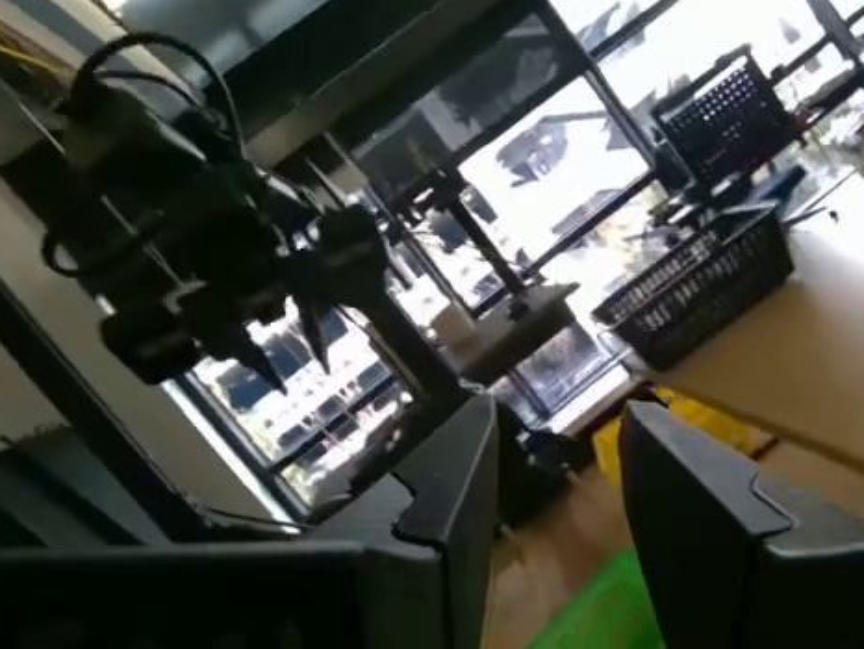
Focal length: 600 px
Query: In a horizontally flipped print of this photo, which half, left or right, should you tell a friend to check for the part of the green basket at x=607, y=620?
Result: left
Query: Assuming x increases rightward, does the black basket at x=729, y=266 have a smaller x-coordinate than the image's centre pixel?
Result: no
